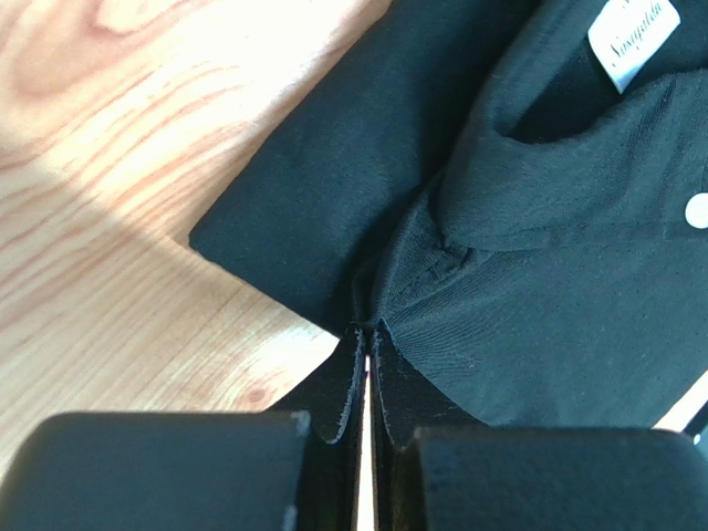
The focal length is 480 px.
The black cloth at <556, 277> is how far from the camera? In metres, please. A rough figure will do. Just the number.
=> 0.18
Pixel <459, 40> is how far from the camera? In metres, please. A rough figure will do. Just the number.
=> 0.13
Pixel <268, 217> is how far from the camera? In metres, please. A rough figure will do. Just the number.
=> 0.13
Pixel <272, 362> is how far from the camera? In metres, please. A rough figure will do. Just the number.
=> 0.15
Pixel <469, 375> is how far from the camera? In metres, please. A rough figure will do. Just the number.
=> 0.18
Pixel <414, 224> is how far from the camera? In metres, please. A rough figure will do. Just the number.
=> 0.14
